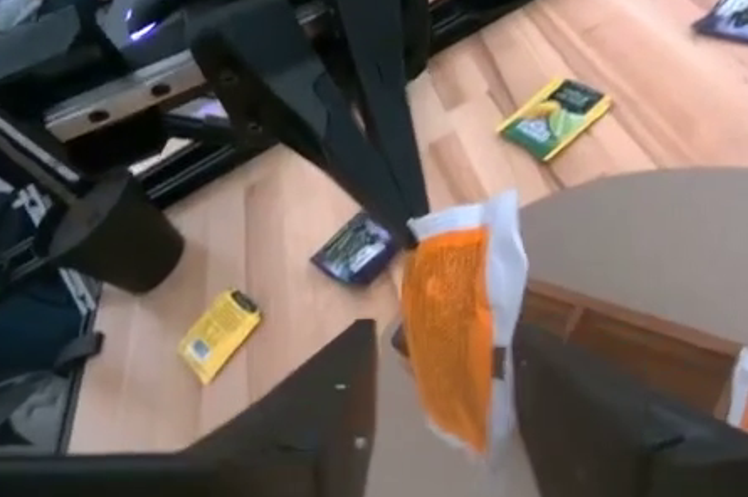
the orange-and-white packet at (466,266) forward offset from the gripper tips along the tool axis:
0.008 m
the orange-and-white packet at (466,266) lateral displacement relative to the gripper:
right by 0.003 m
jaw alignment to the yellow-green packet at (563,109):
right by 0.124 m / up by 0.008 m
